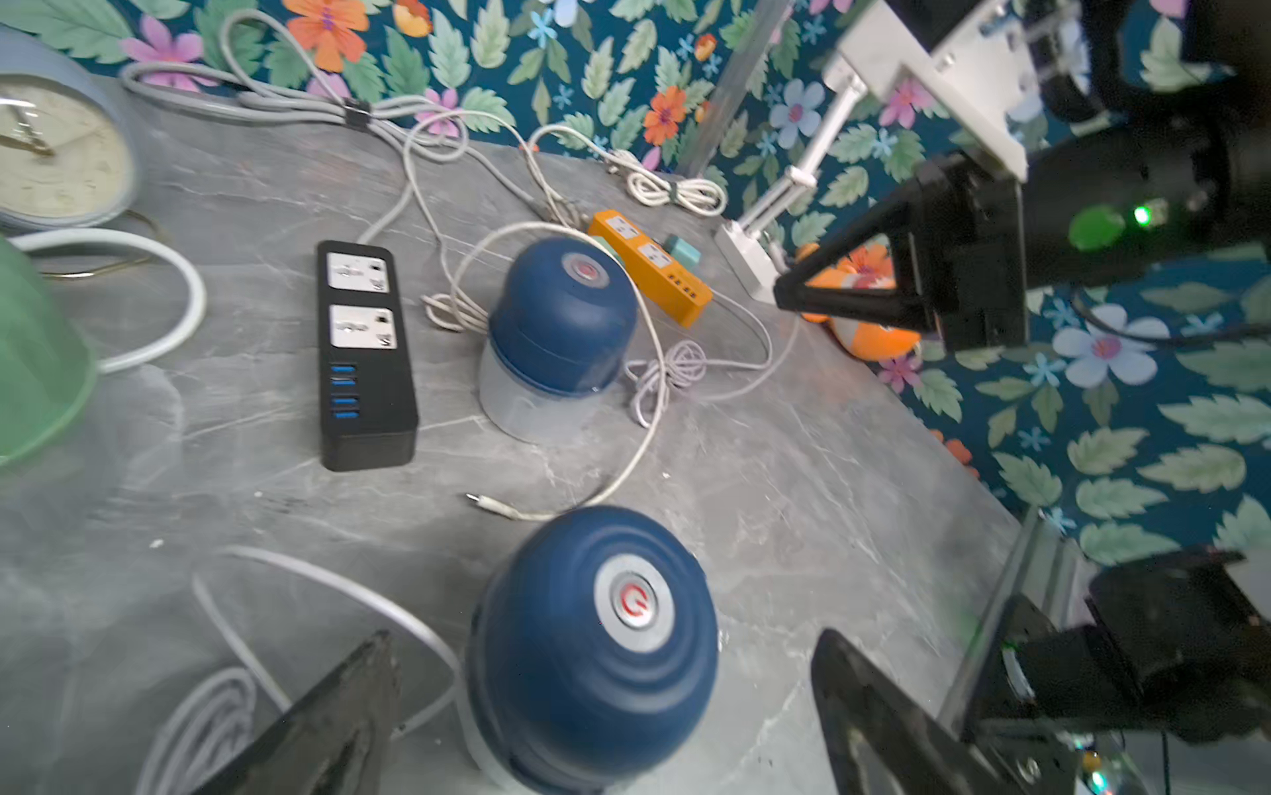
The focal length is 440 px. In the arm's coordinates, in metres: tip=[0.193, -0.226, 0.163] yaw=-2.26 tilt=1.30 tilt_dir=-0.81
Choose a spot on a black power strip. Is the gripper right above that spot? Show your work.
Black power strip: pixel (368, 409)
Going straight down, the gripper lands at: (541, 715)
Offset right in the image: about -0.095 m
Offset up in the image: about 0.139 m
Image right, in the arm's axes = (cos(yaw), sin(yaw)) = (cos(-2.26), sin(-2.26)) = (-0.636, -0.772)
Image up, in the arm's axes = (-sin(yaw), cos(yaw)) = (0.772, -0.636)
Move = offset right * image right + offset up * image up = -0.095 * (-0.636, -0.772) + 0.139 * (0.772, -0.636) = (0.168, -0.015) m
Target = tip + move = (0.193, -0.226) + (0.168, -0.015) = (0.361, -0.241) m
Distance to move = sqrt(0.168^2 + (-0.015)^2) = 0.169 m
Lined up (within 0.02 m)? 0.169 >= 0.02, so no
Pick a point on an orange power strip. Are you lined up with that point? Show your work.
Orange power strip: pixel (664, 279)
Going straight down, the gripper lands at: (541, 715)
Offset right in the image: about 0.109 m
Offset up in the image: about 0.405 m
Image right, in the arm's axes = (cos(yaw), sin(yaw)) = (cos(-2.26), sin(-2.26)) = (-0.636, -0.772)
Image up, in the arm's axes = (-sin(yaw), cos(yaw)) = (0.772, -0.636)
Move = offset right * image right + offset up * image up = 0.109 * (-0.636, -0.772) + 0.405 * (0.772, -0.636) = (0.243, -0.342) m
Target = tip + move = (0.193, -0.226) + (0.243, -0.342) = (0.436, -0.568) m
Distance to move = sqrt(0.243^2 + (-0.342)^2) = 0.420 m
Lined up (within 0.02 m)? 0.420 >= 0.02, so no
